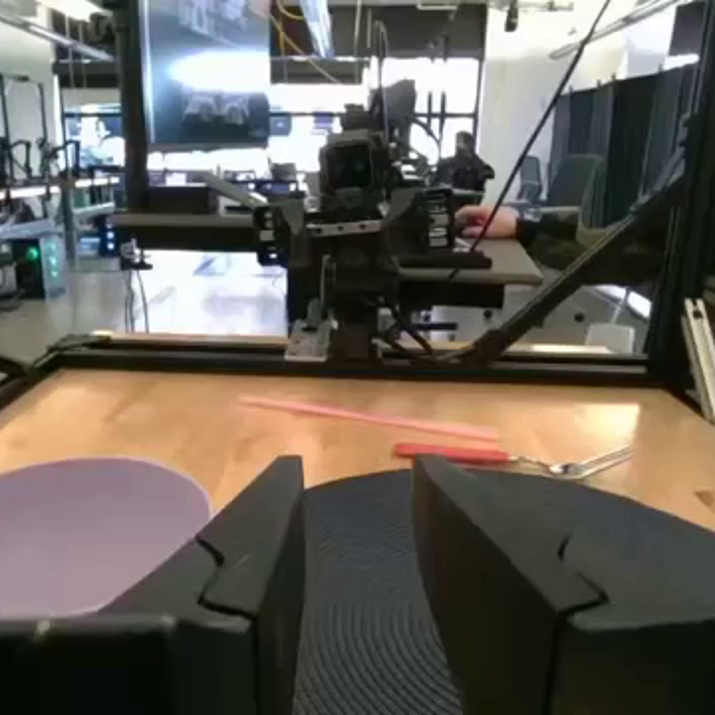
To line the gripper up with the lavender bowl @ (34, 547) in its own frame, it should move 157 mm left and 165 mm down.
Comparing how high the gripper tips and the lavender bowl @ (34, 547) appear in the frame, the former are higher.
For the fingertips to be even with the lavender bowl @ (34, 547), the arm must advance 208 mm.
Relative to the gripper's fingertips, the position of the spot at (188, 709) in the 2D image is lower.
